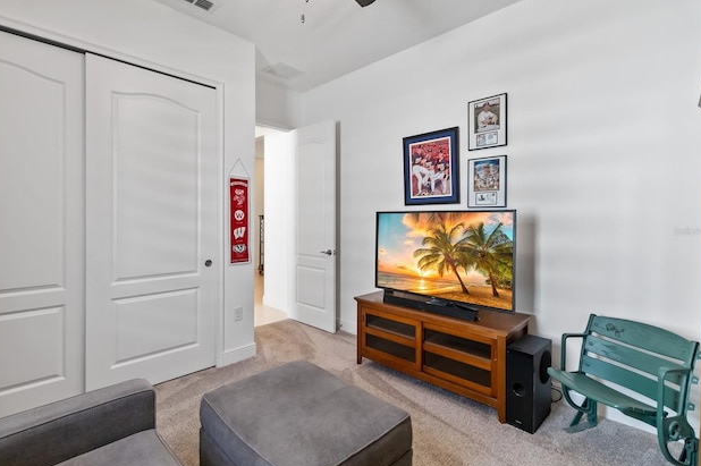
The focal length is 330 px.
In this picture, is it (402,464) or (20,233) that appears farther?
(20,233)

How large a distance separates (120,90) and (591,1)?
318cm

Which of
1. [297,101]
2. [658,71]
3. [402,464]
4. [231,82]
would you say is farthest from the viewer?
[297,101]

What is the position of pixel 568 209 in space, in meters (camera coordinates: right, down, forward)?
(1.46, -0.16, 2.23)

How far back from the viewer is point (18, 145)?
199cm

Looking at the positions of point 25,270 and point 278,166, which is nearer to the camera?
point 25,270

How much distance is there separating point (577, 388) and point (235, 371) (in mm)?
2362

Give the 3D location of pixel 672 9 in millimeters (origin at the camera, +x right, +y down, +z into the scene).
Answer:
(1807, -1255, 1864)

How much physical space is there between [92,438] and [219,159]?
211cm

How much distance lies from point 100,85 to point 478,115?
2719 millimetres

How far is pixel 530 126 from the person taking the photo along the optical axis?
2.38m

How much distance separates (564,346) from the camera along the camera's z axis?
2.03 meters

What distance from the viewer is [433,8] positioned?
2.50 m

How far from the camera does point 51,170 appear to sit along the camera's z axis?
2095mm

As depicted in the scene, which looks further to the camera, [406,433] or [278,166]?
[278,166]

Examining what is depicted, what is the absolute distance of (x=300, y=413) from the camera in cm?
133

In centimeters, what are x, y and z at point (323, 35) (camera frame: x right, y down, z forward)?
(-23, -170, 286)

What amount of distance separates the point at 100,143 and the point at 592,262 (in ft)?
10.9

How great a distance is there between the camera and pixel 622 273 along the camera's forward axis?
6.70ft

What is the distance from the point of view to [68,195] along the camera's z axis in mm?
2158

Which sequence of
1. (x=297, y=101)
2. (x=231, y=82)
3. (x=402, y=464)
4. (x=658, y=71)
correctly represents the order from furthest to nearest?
(x=297, y=101) > (x=231, y=82) > (x=658, y=71) > (x=402, y=464)

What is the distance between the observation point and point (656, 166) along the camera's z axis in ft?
6.31

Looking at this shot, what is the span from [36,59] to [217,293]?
1.92 meters
